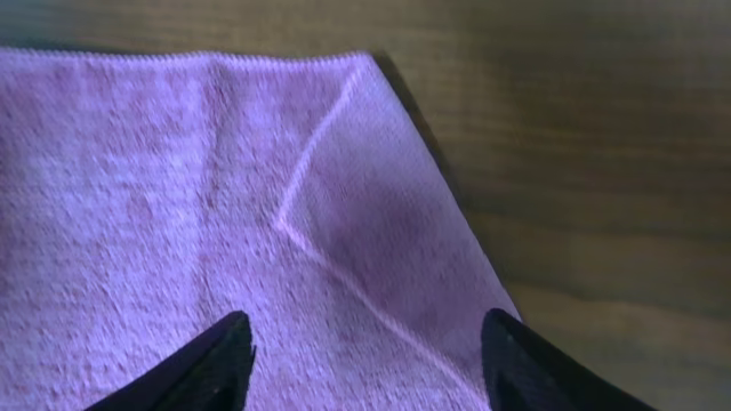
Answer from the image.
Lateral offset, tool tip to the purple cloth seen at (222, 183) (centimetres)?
5.7 cm to the left.
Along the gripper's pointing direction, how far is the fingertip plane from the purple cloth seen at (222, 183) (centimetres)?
6.9 cm.
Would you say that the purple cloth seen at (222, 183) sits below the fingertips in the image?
No.
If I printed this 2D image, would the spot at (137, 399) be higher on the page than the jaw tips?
No.
